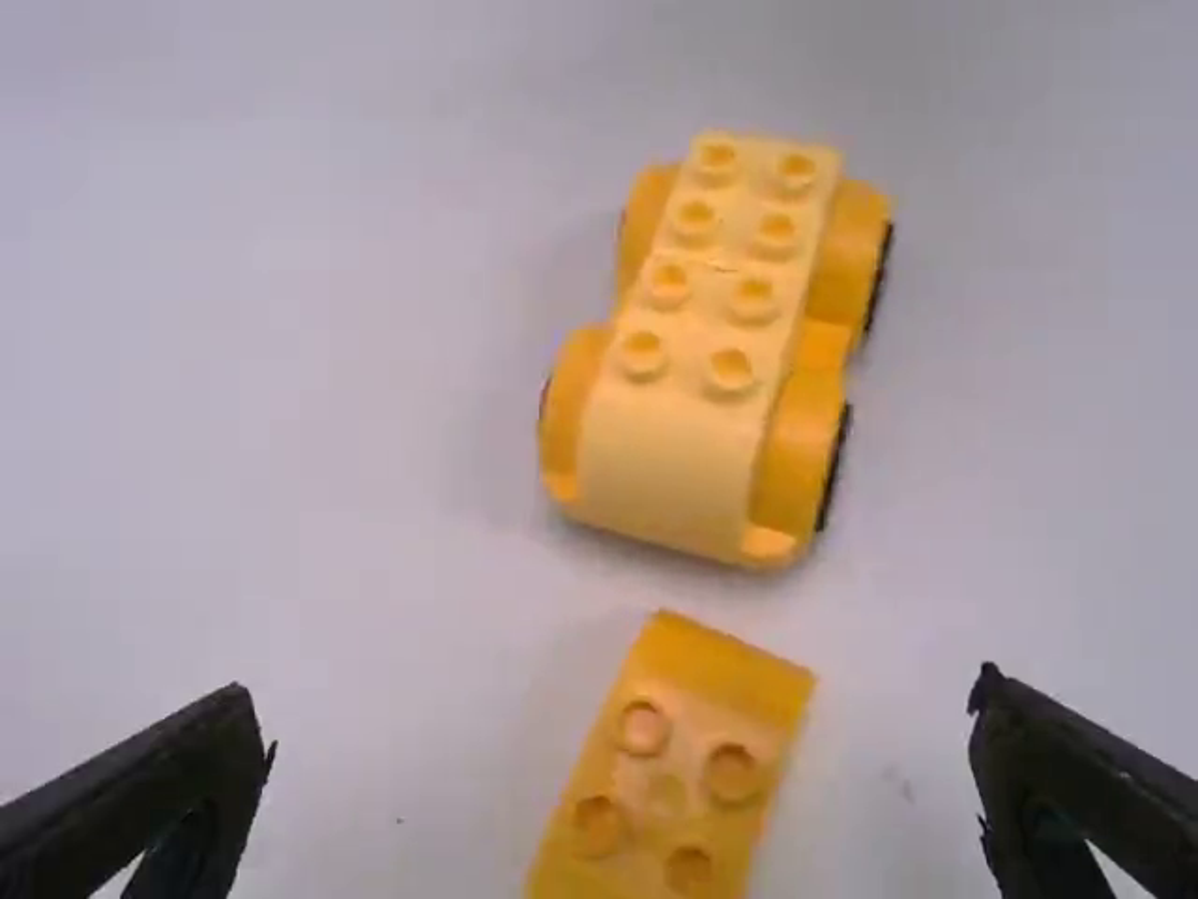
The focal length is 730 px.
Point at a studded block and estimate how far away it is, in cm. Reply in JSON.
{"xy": [669, 776], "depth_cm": 12.1}
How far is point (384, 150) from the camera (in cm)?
23.0
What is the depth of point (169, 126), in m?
0.252
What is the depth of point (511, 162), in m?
0.219
